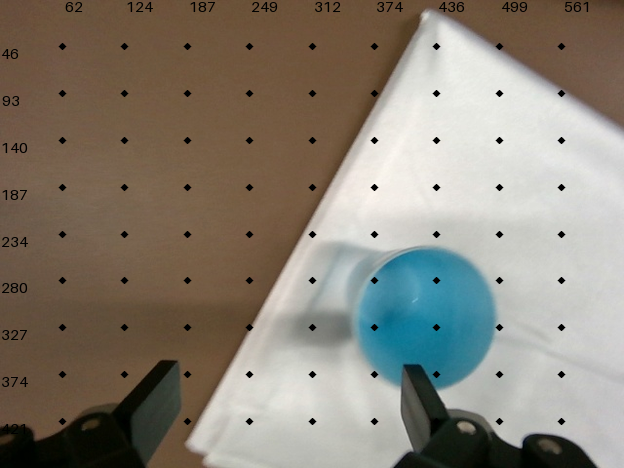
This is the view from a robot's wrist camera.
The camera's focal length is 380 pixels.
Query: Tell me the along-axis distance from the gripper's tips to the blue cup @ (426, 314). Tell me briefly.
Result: Still 10.4 centimetres.
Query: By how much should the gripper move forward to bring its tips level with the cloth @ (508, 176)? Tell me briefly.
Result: Approximately 13.0 centimetres.
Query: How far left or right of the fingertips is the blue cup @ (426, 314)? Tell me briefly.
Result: 8.9 centimetres right or so.
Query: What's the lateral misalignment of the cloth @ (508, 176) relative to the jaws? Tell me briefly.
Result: Approximately 15.7 centimetres right.
